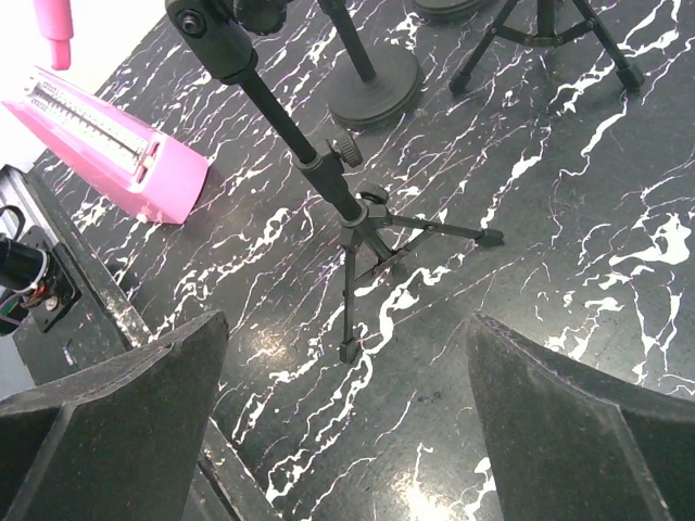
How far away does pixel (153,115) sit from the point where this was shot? 0.641 m
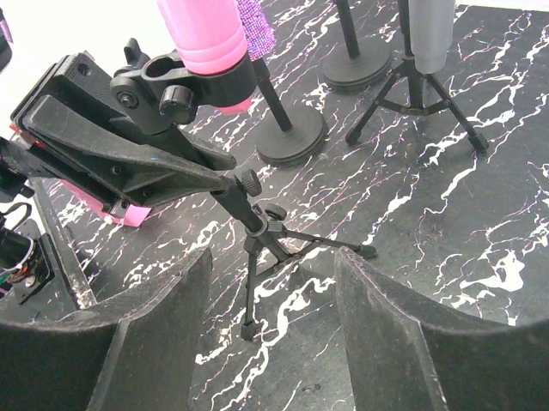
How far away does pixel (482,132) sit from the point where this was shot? 0.385 m
